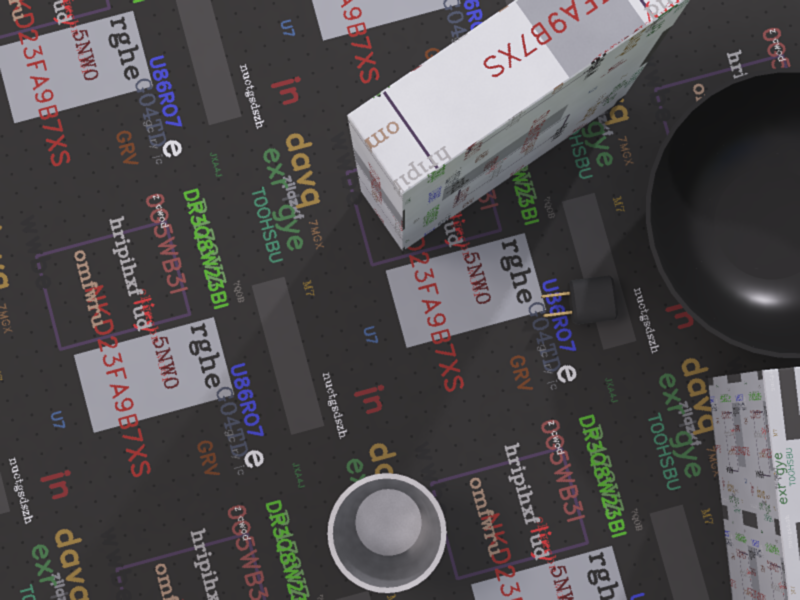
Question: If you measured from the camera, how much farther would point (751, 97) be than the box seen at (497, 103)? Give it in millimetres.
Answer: about 241 mm

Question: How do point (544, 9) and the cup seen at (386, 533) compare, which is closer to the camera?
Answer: point (544, 9)

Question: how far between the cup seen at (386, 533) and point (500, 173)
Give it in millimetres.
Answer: about 249 mm

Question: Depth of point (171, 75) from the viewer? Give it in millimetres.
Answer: about 1107 mm

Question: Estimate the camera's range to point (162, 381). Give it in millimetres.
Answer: about 1092 mm

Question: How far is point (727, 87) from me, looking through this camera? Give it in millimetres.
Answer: about 1042 mm

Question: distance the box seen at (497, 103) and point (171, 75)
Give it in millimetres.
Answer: about 351 mm

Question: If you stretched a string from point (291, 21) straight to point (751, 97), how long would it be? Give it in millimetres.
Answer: about 311 mm

